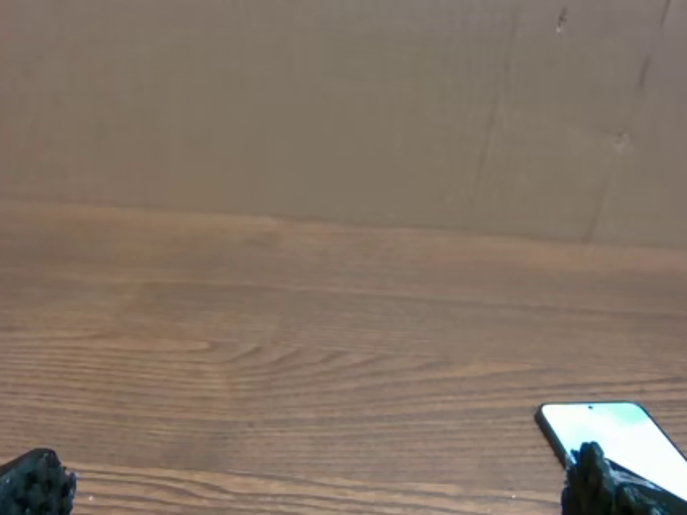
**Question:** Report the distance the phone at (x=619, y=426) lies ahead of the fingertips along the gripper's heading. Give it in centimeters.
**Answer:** 19.6 centimeters from the fingertips.

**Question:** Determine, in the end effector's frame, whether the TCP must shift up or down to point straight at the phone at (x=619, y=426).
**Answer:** Shift down.

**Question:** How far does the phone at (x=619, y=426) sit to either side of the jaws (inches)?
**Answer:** Something like 7.6 inches right.

